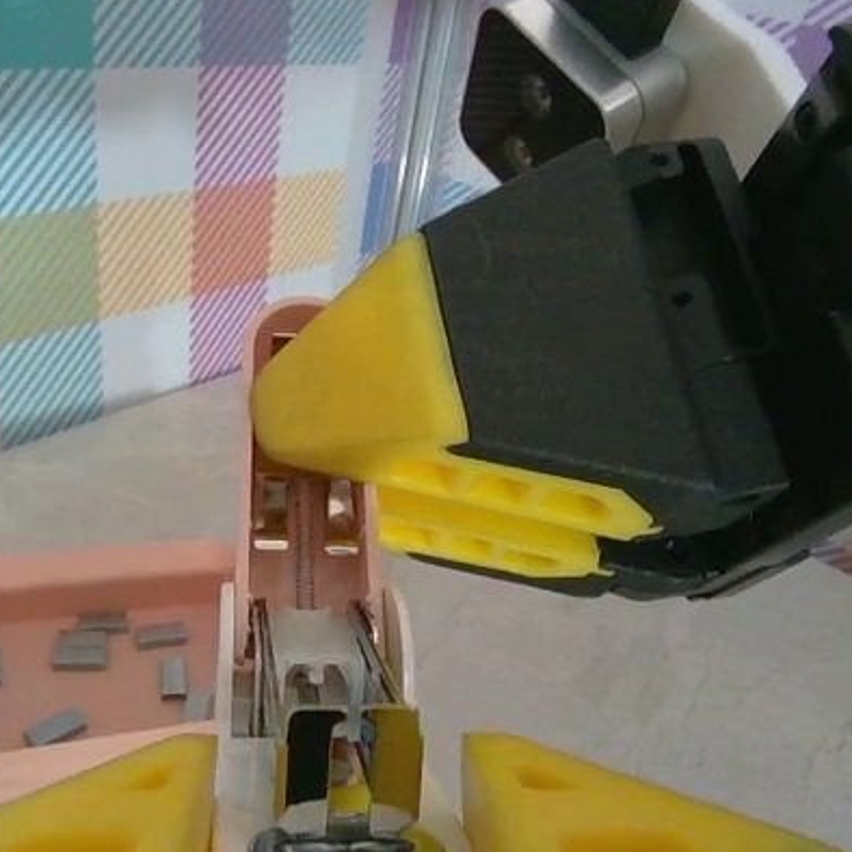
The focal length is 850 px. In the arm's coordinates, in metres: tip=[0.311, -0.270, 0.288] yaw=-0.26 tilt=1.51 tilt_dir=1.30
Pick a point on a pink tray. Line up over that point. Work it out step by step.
Pink tray: at (9, 600)
Going straight down, the gripper lands at: (343, 782)
Offset right in the picture ≈ -0.148 m
Offset up in the picture ≈ 0.302 m
Picture right, in the arm's axes = (cos(yaw), sin(yaw)) = (cos(-0.26), sin(-0.26)) = (0.966, -0.257)
Picture up, in the arm's axes = (-sin(yaw), cos(yaw)) = (0.257, 0.966)
Move = offset right * picture right + offset up * picture up = -0.148 * (0.966, -0.257) + 0.302 * (0.257, 0.966) = (-0.065, 0.330) m
Goal = tip + move = (0.311, -0.270) + (-0.065, 0.330) = (0.246, 0.060) m
Length of the move = sqrt((-0.065)^2 + 0.330^2) = 0.336 m
Lined up before the move (within 0.02 m)? 0.336 >= 0.02, so no
